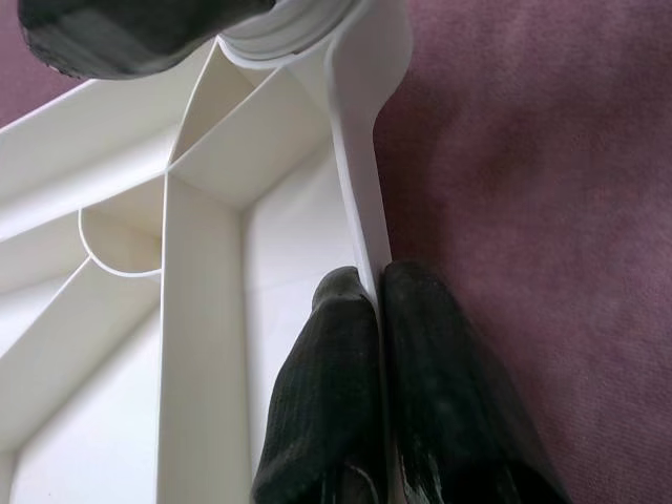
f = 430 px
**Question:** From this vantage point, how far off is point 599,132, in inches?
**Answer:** 5.0 inches

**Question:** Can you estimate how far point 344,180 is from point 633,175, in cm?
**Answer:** 8.8 centimeters

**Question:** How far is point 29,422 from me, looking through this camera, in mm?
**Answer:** 204 millimeters

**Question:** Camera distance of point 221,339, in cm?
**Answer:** 15.2 centimeters

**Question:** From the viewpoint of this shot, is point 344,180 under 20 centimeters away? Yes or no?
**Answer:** yes

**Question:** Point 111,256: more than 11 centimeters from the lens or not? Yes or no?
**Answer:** yes

